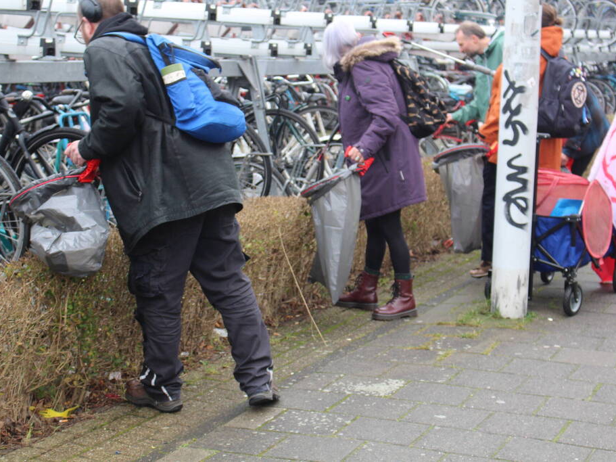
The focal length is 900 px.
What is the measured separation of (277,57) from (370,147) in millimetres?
3046

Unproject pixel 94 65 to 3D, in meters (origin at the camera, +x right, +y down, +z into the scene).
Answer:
(-0.84, -0.65, 3.55)

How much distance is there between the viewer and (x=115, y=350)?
4183 mm

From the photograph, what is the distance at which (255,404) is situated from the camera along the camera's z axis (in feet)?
13.2

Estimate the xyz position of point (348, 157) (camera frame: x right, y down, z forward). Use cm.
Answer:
(24, -43, 523)

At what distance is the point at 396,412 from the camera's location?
12.9 feet

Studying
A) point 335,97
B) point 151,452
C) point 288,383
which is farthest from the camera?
point 335,97

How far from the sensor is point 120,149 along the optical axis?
12.0ft

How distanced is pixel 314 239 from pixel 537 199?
4.52 feet

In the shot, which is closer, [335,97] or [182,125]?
[182,125]

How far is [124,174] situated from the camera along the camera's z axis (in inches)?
146

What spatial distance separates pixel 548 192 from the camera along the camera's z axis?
548 cm

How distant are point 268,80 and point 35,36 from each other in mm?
4180

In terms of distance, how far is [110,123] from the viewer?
352cm

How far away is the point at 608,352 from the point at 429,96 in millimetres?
1857

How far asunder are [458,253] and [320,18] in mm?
2453

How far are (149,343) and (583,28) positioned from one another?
15801 millimetres

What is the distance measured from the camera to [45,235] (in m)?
3.67

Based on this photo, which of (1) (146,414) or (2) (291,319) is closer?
(1) (146,414)

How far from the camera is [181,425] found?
3895 millimetres

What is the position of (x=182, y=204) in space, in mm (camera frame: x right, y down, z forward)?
(-516, -109, 3710)

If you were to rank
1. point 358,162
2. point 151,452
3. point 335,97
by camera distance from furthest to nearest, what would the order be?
point 335,97
point 358,162
point 151,452

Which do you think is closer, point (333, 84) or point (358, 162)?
point (358, 162)
